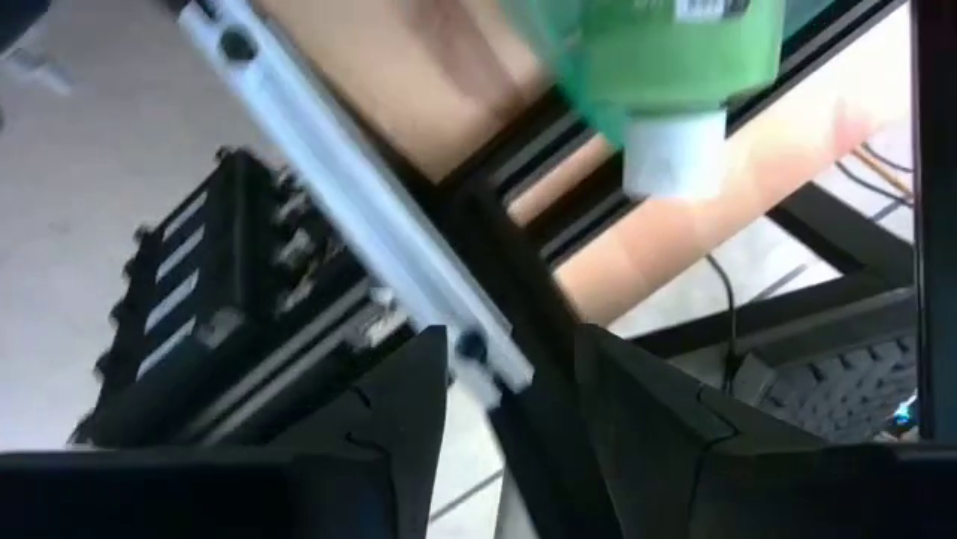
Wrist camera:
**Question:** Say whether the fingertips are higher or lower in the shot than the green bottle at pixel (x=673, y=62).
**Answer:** The fingertips are lower in the shot.

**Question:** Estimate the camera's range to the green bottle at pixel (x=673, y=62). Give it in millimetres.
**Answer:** 118 millimeters or so.

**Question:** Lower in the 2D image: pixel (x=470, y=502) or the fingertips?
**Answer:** In the 2D image, pixel (x=470, y=502) appears lower than the fingertips.

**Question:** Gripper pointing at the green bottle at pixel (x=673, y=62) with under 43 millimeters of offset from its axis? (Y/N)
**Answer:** N

